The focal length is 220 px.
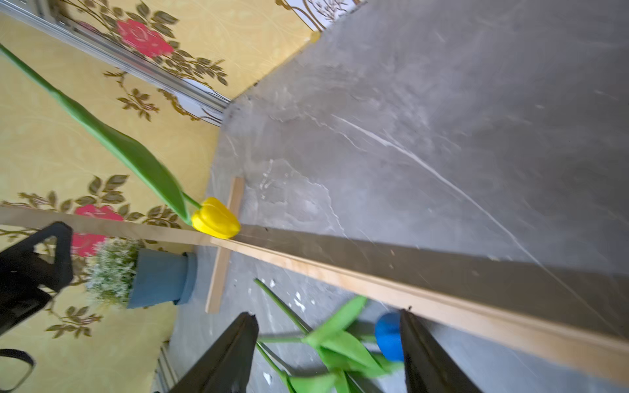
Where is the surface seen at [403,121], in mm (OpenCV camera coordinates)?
(95, -82, 256)

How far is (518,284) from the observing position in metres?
0.16

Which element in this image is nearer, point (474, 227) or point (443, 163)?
point (474, 227)

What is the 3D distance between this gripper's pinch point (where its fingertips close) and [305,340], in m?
0.21

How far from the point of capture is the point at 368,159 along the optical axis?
279 millimetres

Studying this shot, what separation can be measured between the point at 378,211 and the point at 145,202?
688 millimetres

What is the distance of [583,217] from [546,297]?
0.178 feet

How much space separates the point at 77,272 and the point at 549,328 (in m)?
0.85

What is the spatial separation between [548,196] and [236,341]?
0.21 metres

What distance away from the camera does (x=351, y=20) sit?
36.8 centimetres

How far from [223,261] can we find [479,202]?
1.511ft

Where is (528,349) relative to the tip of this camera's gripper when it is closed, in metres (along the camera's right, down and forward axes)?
(0.115, 0.029, 0.028)

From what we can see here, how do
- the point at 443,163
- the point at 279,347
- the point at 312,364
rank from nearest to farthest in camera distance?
the point at 443,163
the point at 312,364
the point at 279,347

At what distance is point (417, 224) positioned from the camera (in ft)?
0.72

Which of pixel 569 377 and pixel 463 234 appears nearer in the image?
pixel 569 377

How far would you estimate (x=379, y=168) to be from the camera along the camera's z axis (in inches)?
10.35

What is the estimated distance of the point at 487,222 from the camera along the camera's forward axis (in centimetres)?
18.0

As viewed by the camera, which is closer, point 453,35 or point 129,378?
point 453,35

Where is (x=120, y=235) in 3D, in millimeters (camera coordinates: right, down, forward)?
(-325, 57, 357)

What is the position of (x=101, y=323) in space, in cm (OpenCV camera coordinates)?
(-57.7, 30.7, 57.9)

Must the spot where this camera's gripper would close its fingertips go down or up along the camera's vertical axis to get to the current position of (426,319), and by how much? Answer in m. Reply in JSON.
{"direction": "down", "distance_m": 0.049}

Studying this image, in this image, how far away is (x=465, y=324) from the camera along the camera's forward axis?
144mm

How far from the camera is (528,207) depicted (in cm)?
16.4

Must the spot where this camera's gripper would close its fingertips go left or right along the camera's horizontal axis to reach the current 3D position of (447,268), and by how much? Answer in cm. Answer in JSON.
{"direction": "right", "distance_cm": 10.9}

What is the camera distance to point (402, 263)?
220 mm

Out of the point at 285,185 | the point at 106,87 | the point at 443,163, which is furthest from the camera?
the point at 106,87

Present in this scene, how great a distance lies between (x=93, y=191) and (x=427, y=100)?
30.45 inches
